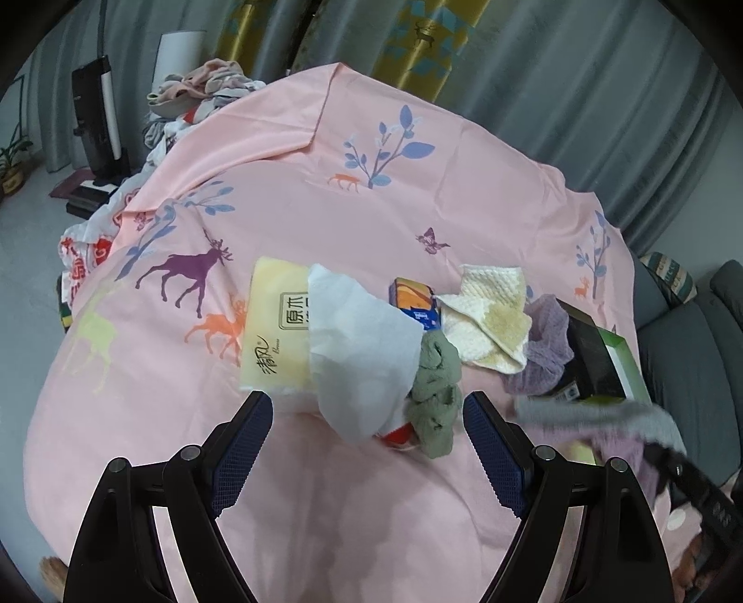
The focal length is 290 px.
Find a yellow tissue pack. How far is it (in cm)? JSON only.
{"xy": [274, 325], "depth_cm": 19.2}
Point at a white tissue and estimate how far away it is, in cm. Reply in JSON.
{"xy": [358, 343], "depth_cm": 21.2}
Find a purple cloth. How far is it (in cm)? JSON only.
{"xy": [544, 348], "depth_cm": 26.3}
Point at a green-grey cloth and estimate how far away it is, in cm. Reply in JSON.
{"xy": [437, 390], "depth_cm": 20.1}
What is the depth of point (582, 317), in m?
0.321
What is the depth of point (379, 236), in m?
0.397
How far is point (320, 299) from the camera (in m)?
0.217
